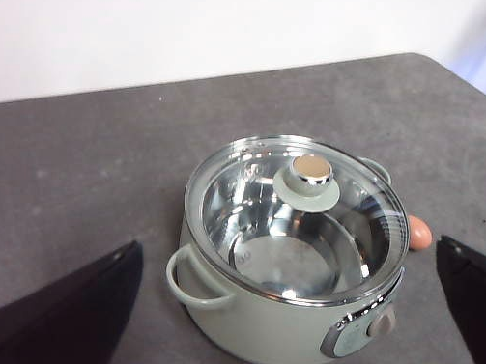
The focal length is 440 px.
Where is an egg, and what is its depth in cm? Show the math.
Location: (419, 232)
Opposite edges: (420, 218), (421, 249)
Apparent span = sqrt((421 - 420)**2 + (249 - 218)**2) = 31 px
Physical span ~ 4.4 cm
Distance from the camera = focal length * physical span / apparent span = 440 * 4.4 / 31 = 62.5 cm
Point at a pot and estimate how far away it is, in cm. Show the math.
Location: (263, 324)
Opposite edges: (182, 220), (399, 286)
Apparent span = sqrt((399 - 182)**2 + (286 - 220)**2) = 227 px
Physical span ~ 22.0 cm
Distance from the camera = focal length * physical span / apparent span = 440 * 22.0 / 227 = 42.6 cm
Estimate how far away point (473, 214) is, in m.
0.724
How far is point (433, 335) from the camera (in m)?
0.534
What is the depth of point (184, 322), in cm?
48.8
